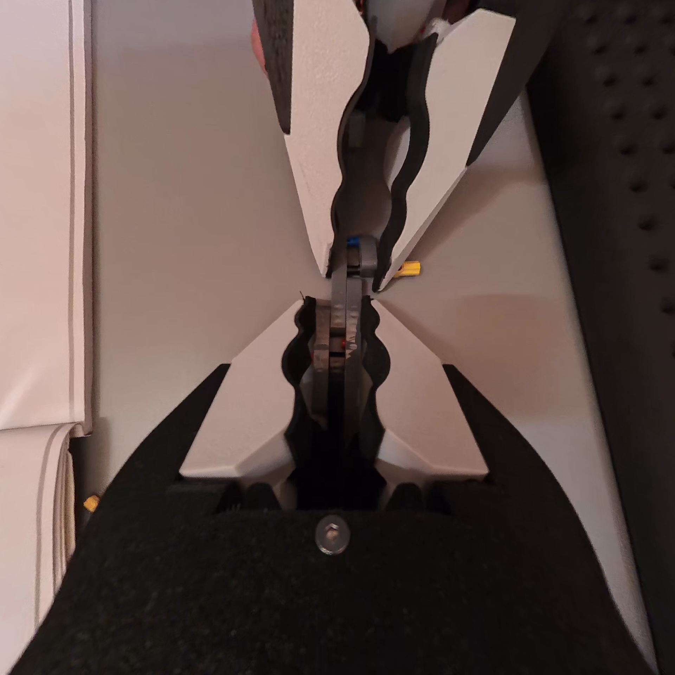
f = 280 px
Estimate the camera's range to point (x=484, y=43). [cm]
9.1 cm
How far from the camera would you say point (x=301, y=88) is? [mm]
97 mm
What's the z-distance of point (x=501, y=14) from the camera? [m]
0.087 m
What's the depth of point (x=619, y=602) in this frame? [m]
0.132 m
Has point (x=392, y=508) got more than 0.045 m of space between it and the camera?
yes
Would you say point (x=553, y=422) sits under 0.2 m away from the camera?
yes
